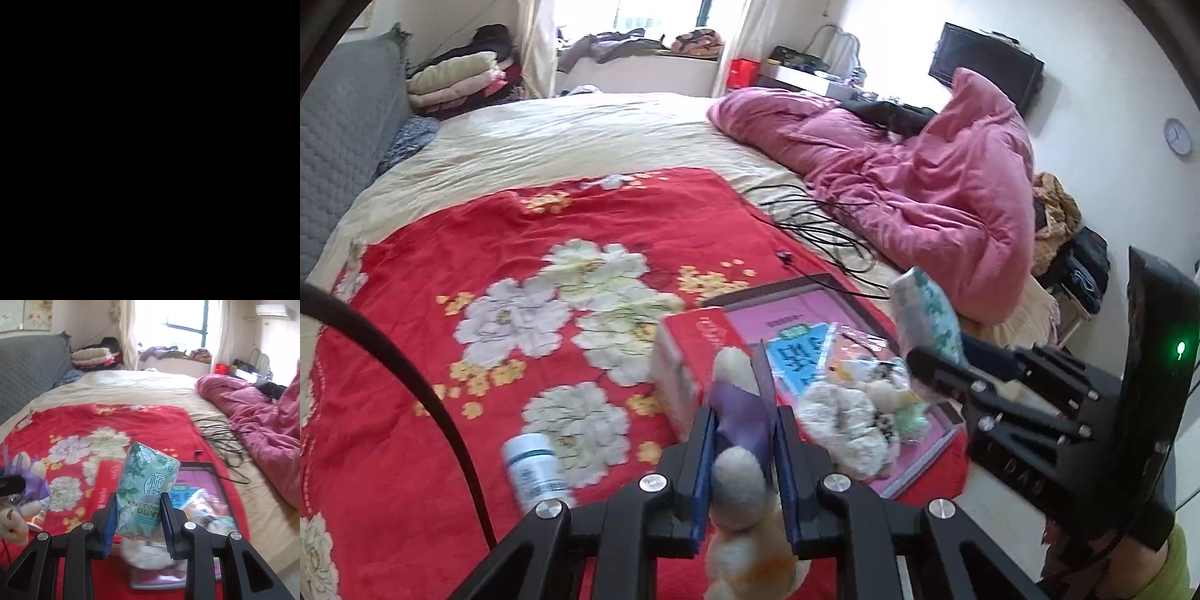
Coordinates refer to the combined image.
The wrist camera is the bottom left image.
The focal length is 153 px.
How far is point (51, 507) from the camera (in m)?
0.307
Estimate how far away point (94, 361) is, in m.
1.594
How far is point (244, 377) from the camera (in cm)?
204.8
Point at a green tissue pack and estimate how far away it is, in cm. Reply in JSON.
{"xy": [146, 490], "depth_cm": 10.8}
